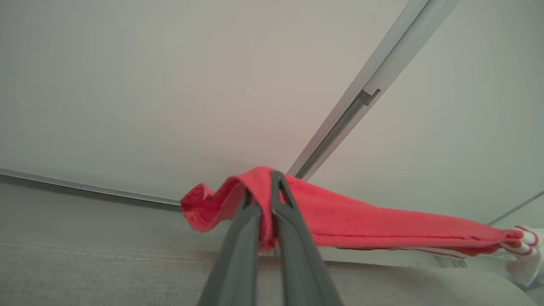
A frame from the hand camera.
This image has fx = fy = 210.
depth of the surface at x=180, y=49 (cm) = 25.0
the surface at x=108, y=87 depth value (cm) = 27.5
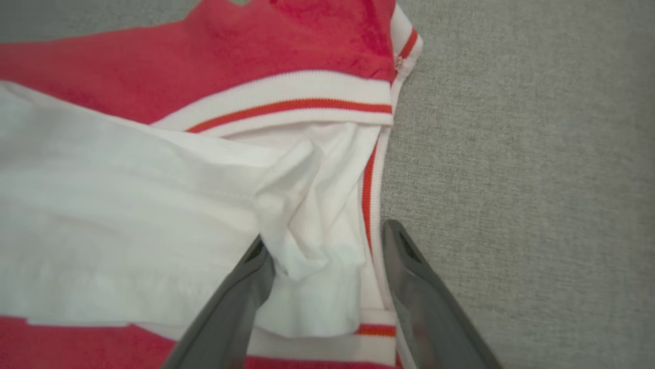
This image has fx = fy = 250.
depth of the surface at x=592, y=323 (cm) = 9.2
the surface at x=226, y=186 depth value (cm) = 9.4
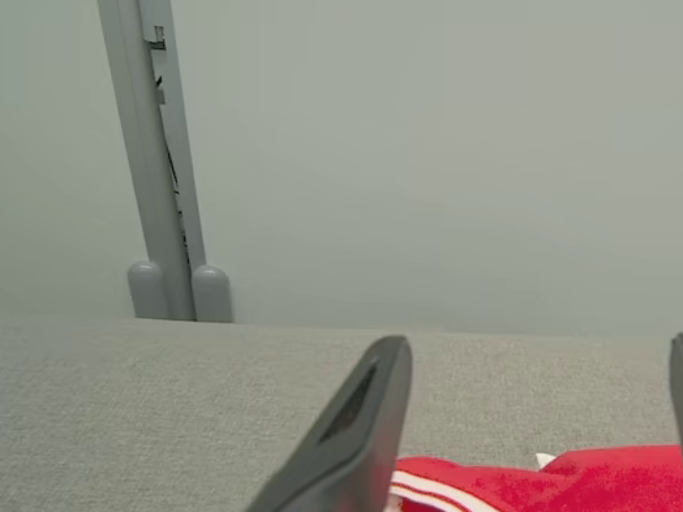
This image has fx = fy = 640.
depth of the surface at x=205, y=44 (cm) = 72.8
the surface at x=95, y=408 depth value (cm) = 39.9
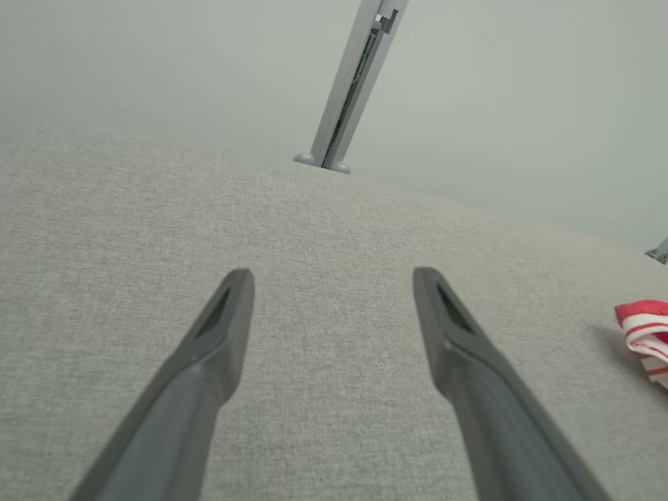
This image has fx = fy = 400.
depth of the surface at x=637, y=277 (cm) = 45.9
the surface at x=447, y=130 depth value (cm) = 76.8
